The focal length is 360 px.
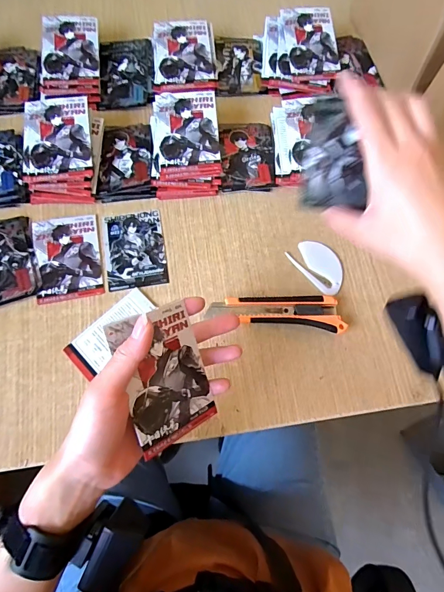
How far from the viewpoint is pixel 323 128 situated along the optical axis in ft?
1.094

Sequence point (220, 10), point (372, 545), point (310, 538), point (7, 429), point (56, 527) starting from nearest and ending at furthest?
point (56, 527)
point (7, 429)
point (310, 538)
point (220, 10)
point (372, 545)

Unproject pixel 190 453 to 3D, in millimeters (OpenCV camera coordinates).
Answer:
(-92, 456, 1050)

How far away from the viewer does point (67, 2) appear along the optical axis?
1.900 ft

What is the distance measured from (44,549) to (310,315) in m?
0.306

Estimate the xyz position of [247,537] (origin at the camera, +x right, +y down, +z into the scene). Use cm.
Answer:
(2.9, 27.1, 40.9)

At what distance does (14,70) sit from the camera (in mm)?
515

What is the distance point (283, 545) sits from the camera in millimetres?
428

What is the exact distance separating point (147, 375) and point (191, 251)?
0.644 ft

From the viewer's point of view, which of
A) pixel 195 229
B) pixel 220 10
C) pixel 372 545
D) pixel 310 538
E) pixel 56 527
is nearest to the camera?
pixel 56 527

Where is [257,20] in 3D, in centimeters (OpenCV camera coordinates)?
(5.7, -44.1, 58.2)

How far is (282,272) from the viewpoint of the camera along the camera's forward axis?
1.418 feet

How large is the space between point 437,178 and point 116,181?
355mm

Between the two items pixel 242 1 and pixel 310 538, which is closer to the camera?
pixel 310 538

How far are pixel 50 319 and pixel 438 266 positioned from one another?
1.230 ft

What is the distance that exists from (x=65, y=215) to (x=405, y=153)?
1.222 feet

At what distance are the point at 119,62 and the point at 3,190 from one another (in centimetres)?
24.8

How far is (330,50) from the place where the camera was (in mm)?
521

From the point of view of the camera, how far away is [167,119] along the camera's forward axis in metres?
0.456

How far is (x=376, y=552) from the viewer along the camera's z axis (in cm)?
95.4

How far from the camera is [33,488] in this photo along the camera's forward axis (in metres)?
0.257

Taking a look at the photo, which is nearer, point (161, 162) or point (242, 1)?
point (161, 162)

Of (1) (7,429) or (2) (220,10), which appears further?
(2) (220,10)
